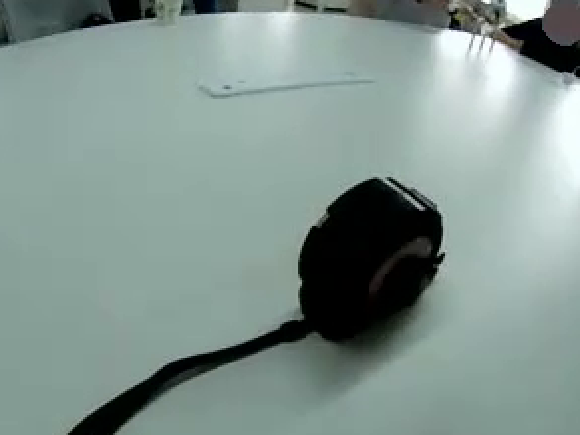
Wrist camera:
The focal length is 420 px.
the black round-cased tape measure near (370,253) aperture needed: 9.9 centimetres
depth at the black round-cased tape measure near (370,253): 21.0 centimetres
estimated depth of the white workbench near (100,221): 29.6 centimetres
